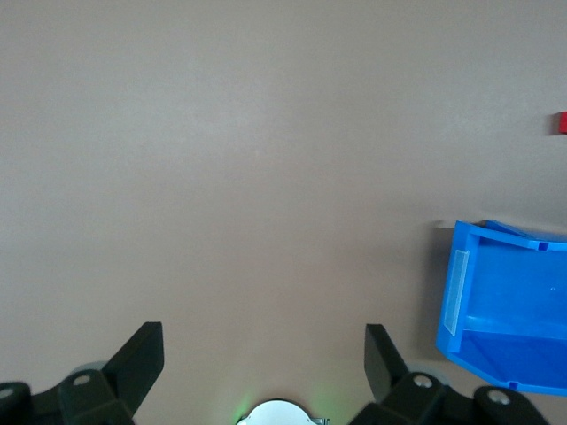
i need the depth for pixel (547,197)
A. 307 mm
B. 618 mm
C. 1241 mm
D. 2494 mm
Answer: B
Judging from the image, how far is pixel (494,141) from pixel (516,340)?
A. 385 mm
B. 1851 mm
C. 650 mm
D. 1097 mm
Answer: A
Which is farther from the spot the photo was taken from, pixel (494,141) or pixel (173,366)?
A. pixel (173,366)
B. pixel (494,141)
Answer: A
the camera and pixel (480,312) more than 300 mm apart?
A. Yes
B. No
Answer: A
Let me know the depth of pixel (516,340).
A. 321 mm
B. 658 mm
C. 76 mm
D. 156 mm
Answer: B
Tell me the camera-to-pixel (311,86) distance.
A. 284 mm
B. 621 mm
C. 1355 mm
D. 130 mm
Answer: B
